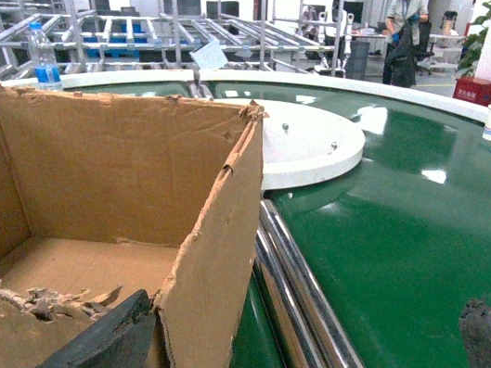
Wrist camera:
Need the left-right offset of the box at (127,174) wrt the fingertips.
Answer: 0.19 m left, more or less.
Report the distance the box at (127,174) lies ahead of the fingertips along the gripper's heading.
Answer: Around 0.33 m to go.
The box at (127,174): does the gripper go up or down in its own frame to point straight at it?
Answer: Move the gripper down.
